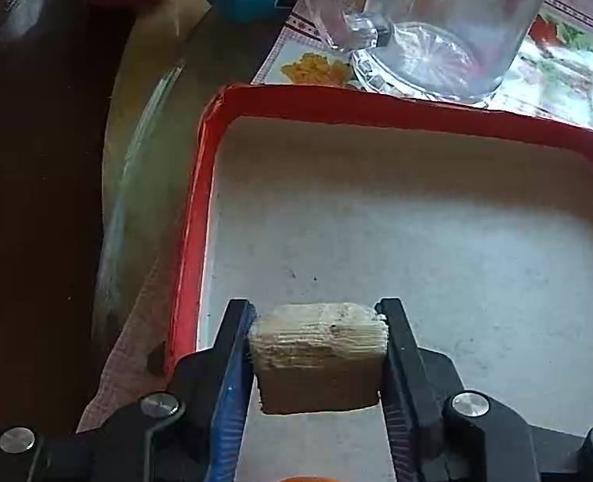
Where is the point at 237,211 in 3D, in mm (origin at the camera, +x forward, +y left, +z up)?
(175, 22, 11)

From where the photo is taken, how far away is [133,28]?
0.915ft

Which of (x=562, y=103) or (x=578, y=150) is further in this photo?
(x=562, y=103)

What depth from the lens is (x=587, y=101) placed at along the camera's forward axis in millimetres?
256

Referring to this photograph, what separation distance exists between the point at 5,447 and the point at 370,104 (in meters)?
0.170

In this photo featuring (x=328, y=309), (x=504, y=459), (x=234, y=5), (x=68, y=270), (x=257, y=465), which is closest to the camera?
(x=504, y=459)

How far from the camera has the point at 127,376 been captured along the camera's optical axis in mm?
147

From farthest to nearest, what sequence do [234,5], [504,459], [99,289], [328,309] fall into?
[234,5] > [99,289] > [328,309] > [504,459]

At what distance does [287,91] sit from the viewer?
179mm

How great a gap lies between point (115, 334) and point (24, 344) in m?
0.051

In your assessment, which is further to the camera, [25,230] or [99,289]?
[25,230]

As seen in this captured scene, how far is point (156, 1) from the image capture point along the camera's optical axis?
0.284 meters

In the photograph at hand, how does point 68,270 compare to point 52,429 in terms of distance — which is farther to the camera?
point 68,270

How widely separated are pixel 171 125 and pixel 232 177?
5.1 cm

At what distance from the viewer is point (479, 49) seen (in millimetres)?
200

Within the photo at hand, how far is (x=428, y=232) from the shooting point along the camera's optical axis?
0.186 metres

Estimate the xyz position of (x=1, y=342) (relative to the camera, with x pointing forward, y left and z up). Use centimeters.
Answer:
(17.0, 12.2, -4.5)

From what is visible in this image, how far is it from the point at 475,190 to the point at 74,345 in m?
0.178

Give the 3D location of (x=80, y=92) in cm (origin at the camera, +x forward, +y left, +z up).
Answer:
(24.6, 12.4, 8.1)

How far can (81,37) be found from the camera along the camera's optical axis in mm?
271

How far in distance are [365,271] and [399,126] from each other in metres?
0.065

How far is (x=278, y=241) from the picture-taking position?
175mm

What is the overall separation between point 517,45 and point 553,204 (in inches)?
3.14
